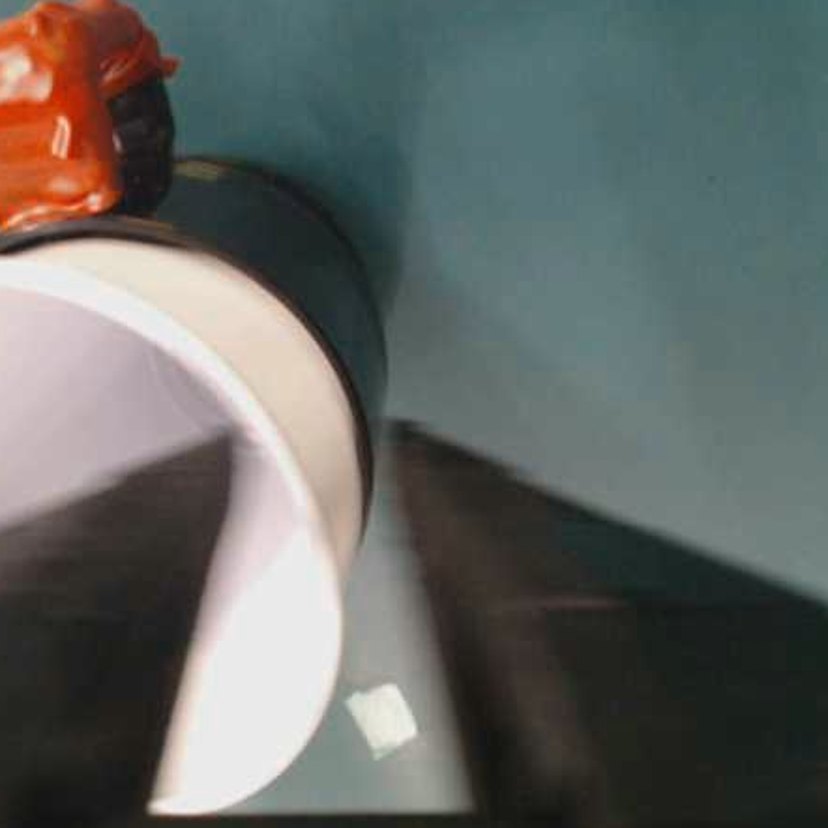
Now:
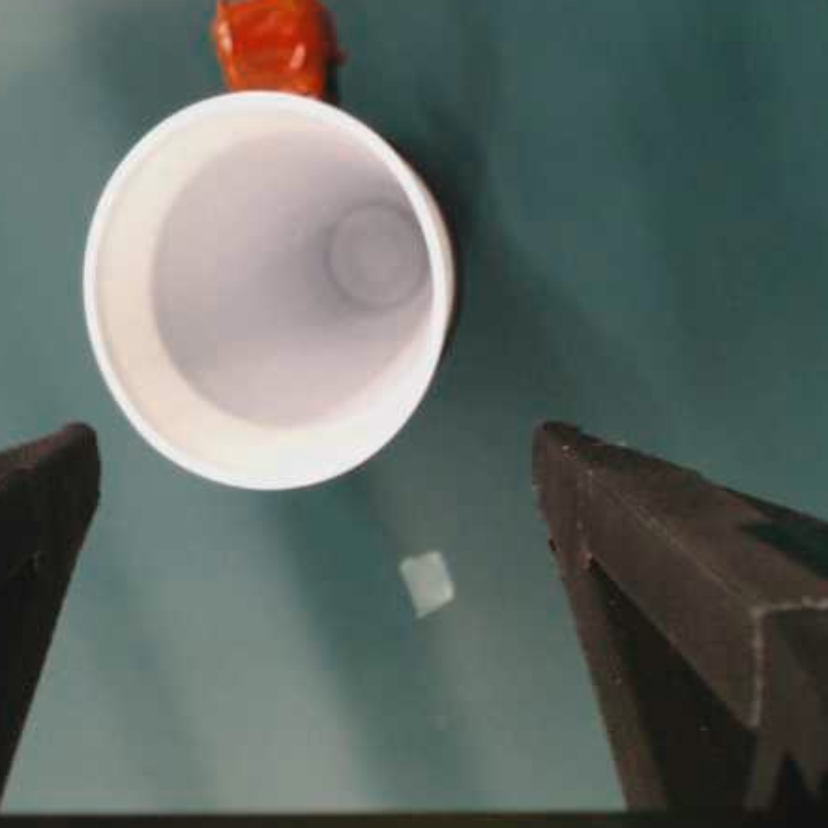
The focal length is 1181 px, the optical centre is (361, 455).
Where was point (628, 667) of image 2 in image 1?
on the gripper
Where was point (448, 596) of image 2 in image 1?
[410, 733]
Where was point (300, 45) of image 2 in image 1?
[63, 117]
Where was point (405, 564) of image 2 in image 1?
[354, 700]
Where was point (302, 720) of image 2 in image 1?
out of view
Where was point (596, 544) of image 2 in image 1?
on the gripper
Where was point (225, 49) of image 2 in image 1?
out of view
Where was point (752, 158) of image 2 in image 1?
[805, 144]
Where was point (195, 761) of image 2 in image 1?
out of view
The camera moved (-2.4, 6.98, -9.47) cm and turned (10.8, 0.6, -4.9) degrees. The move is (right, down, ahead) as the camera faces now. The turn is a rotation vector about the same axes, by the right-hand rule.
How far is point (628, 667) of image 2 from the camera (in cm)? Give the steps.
Same point in image 1: it moves with the camera, so can't triangulate
Estimated depth ≈ 10.4 cm
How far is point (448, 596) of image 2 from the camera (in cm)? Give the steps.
Same point in image 1: (410, 733)
Lens distortion: small
With the camera's turn undone = (410, 733) rotated by (-10.8, -0.6, 4.9) degrees = (365, 985)
Shift in y = 985 - 596 = 389 px
Pixels from centre = 985 - 455 = 530 px
Depth = (focal length × move down - pixels from centre × move ahead) / shift = (1181 × 6.98 - 530 × (-9.47)) / 389 = (8243.38 - (-5019.1)) / 389 = 13262.48 / 389 = 34.1 cm
